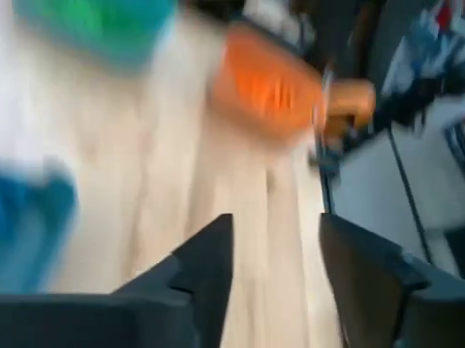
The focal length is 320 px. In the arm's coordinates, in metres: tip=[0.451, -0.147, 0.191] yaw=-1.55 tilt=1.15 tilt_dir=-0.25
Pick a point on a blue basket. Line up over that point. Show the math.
Blue basket: at (2, 216)
Going straight down, the gripper lands at: (133, 345)
Offset right in the picture ≈ -0.110 m
Offset up in the picture ≈ 0.057 m
Picture right, in the arm's axes = (cos(yaw), sin(yaw)) = (cos(-1.55), sin(-1.55)) = (0.021, -1.000)
Picture up, in the arm's axes = (-sin(yaw), cos(yaw)) = (1.000, 0.021)
Move = offset right × picture right + offset up × picture up = -0.110 × (0.021, -1.000) + 0.057 × (1.000, 0.021) = (0.055, 0.111) m
New position = tip + move = (0.451, -0.147) + (0.055, 0.111) = (0.506, -0.036) m
Distance to move = √(0.055² + 0.111²) = 0.124 m
Lined up already (within 0.02 m)? 0.124 ≥ 0.02, so no
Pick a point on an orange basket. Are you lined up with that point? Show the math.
Orange basket: at (266, 91)
Going straight down, the gripper lands at: (133, 345)
Offset right in the picture ≈ 0.097 m
Offset up in the picture ≈ 0.332 m
Picture right, in the arm's axes = (cos(yaw), sin(yaw)) = (cos(-1.55), sin(-1.55)) = (0.021, -1.000)
Picture up, in the arm's axes = (-sin(yaw), cos(yaw)) = (1.000, 0.021)
Move = offset right × picture right + offset up × picture up = 0.097 × (0.021, -1.000) + 0.332 × (1.000, 0.021) = (0.334, -0.090) m
New position = tip + move = (0.451, -0.147) + (0.334, -0.090) = (0.785, -0.237) m
Distance to move = √(0.334² + (-0.090)²) = 0.346 m
Lined up (within 0.02 m)? 0.346 ≥ 0.02, so no
